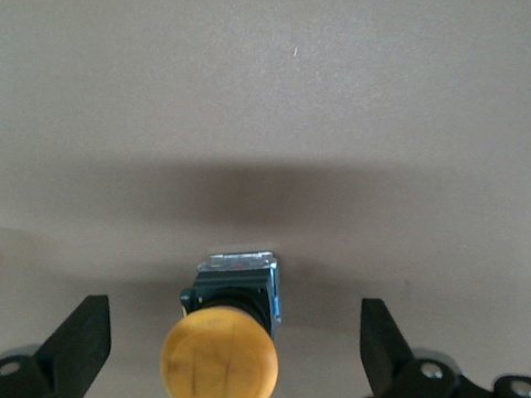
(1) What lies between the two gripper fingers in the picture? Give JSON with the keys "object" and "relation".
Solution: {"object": "part with a round yellow cap and a dark body", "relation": "between the two gripper fingers"}
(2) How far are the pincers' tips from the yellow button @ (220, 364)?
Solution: About 2.8 cm.
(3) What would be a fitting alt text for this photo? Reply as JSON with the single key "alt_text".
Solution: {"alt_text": "A yellow round-topped part with a dark body on a plain pale surface, seen between two black gripper fingers"}
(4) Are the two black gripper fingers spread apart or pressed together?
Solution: The two black gripper fingers are spread apart.
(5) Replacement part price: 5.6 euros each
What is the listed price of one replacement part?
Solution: One replacement part is listed at 5.6 euros.
